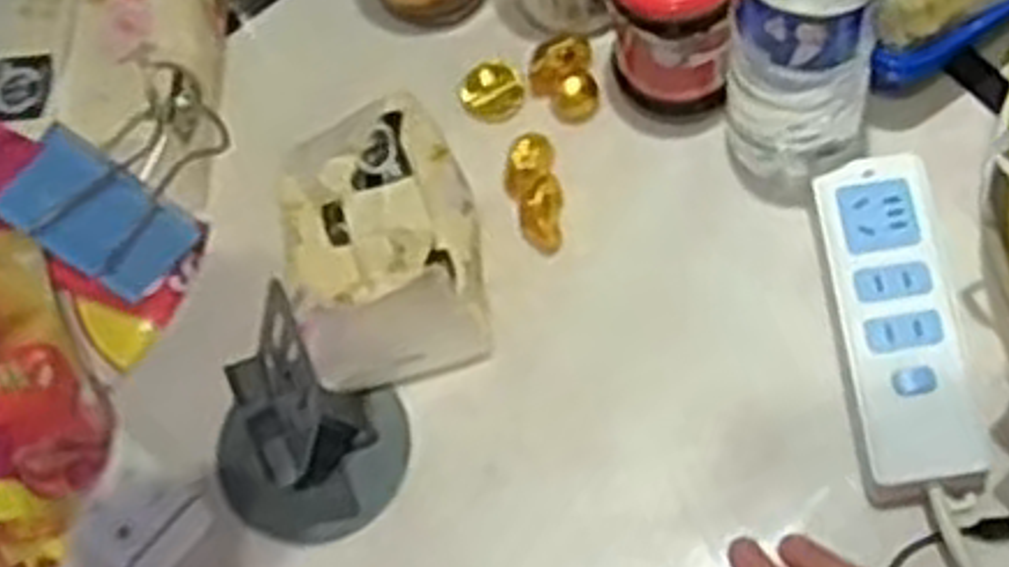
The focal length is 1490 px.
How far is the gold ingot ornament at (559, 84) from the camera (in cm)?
74.4
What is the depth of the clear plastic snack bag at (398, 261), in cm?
68.9
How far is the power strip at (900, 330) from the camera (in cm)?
68.4
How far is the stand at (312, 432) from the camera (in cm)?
65.4
